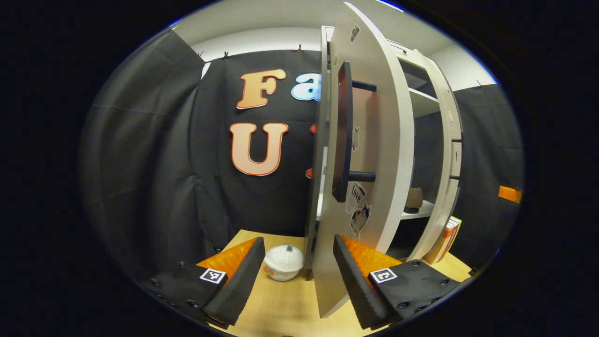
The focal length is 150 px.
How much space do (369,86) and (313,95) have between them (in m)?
0.703

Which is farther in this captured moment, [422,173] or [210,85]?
[210,85]

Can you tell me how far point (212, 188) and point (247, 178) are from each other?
9.93 inches

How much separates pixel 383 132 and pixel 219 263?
18.6 cm

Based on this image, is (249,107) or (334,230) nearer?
(334,230)

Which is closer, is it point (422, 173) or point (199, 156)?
point (422, 173)

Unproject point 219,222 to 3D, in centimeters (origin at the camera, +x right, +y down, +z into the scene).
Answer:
(-52.1, 38.9, 83.8)

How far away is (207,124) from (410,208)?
103.8 cm

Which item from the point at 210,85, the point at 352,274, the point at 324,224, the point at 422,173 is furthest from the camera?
the point at 210,85

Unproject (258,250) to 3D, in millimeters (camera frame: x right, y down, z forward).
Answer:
(-37, 83, 116)

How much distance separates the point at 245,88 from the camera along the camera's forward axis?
725mm

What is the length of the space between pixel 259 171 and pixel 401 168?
74.5 cm

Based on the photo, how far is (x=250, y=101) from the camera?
734mm

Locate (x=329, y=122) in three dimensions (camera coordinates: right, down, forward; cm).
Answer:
(7.3, -12.9, 33.0)

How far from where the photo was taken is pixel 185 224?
59.8cm

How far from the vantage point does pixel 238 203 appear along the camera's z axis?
81.9 cm

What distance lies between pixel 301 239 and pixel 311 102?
0.852 metres

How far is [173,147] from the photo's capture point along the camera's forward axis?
56.5 cm

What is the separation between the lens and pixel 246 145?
75.9 centimetres

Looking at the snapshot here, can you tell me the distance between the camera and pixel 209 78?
68.8 centimetres

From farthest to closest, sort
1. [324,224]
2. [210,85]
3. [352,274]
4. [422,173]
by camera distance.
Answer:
[210,85]
[422,173]
[324,224]
[352,274]

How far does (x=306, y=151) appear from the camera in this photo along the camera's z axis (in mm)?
764

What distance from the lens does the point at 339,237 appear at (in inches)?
5.28
